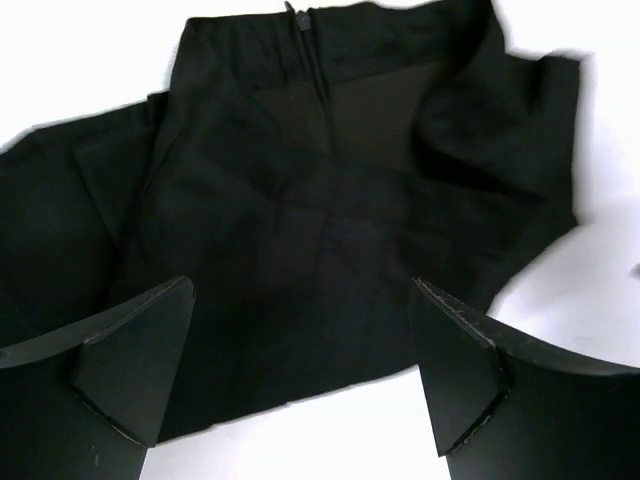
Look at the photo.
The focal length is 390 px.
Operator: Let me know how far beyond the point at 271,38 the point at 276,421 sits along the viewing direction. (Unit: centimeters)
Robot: About 5.5 cm.
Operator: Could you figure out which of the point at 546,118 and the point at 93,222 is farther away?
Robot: The point at 546,118.
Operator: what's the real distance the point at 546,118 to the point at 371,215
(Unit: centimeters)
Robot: About 18.0 cm.
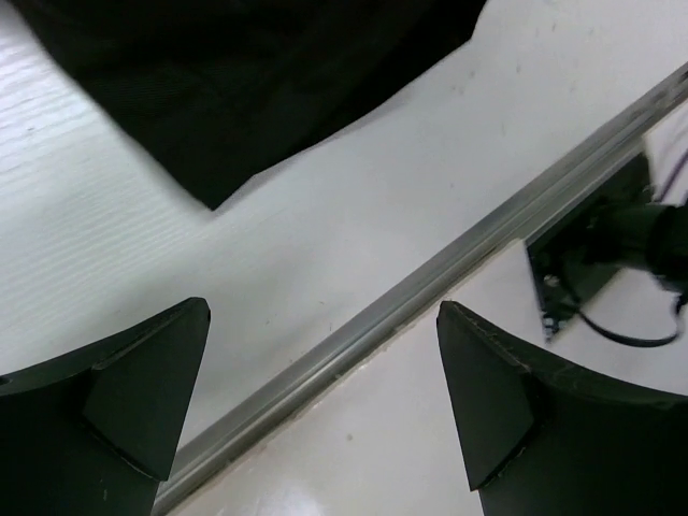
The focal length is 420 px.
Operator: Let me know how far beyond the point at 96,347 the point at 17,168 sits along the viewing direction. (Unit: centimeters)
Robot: About 9.2 cm.
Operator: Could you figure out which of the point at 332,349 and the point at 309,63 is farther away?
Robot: The point at 332,349.
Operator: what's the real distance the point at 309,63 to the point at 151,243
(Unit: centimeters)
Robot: About 13.0 cm.
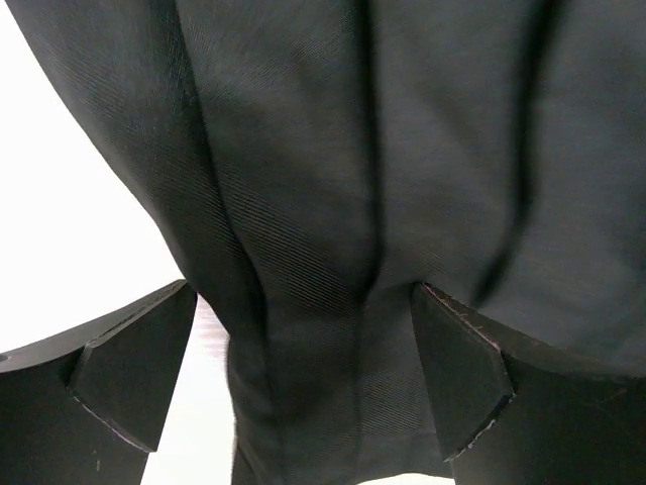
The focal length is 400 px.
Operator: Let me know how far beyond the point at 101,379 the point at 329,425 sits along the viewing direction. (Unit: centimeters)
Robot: About 8.2 cm.
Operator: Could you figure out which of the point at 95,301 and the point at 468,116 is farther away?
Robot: The point at 95,301.
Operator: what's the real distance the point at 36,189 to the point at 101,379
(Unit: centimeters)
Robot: About 7.8 cm.
